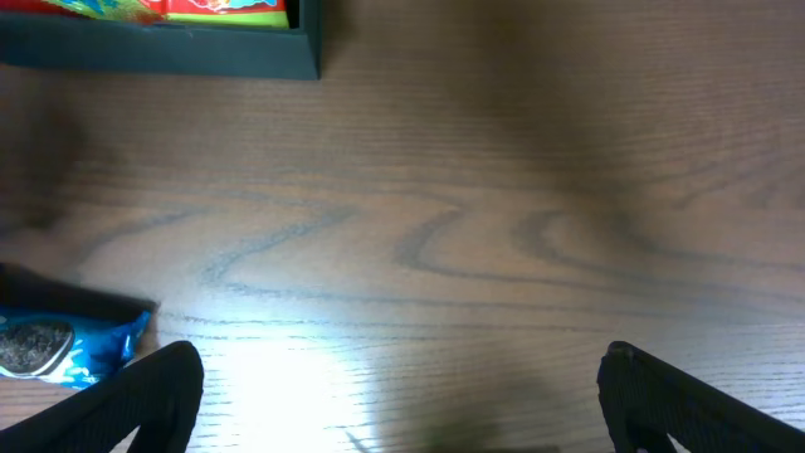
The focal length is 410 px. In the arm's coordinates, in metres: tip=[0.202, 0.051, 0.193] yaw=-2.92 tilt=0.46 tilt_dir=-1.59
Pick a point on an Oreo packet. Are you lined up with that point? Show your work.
Oreo packet: at (71, 326)
Where the gripper would land: (367, 275)
Offset right in the image ≈ -0.181 m
Offset up in the image ≈ -0.027 m
Image right, in the arm's axes = (cos(yaw), sin(yaw)) = (cos(-2.92), sin(-2.92)) = (-0.976, -0.220)
Image up, in the arm's axes = (-sin(yaw), cos(yaw)) = (0.220, -0.976)
Move = offset right * image right + offset up * image up = -0.181 * (-0.976, -0.220) + (-0.027) * (0.220, -0.976) = (0.171, 0.066) m
Goal = tip + move = (0.202, 0.051) + (0.171, 0.066) = (0.373, 0.117) m
Length of the move = sqrt(0.171^2 + 0.066^2) = 0.183 m
Lined up (within 0.02 m)? 0.183 >= 0.02, so no
